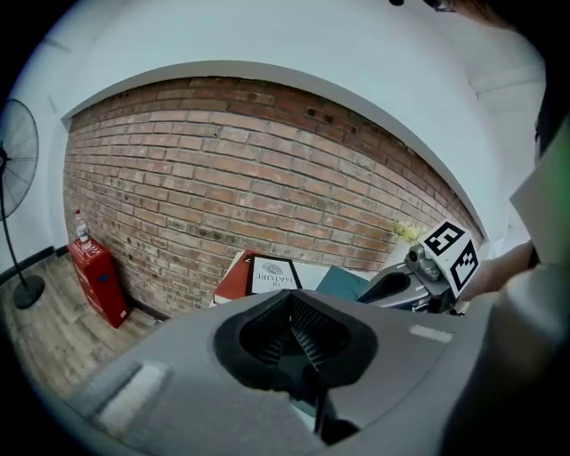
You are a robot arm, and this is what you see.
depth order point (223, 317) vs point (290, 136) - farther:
point (290, 136)
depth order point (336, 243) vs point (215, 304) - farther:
point (336, 243)
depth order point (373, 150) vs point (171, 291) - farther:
point (171, 291)
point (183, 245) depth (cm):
53.0
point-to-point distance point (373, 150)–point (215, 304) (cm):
79.7
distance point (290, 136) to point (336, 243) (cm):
49.1
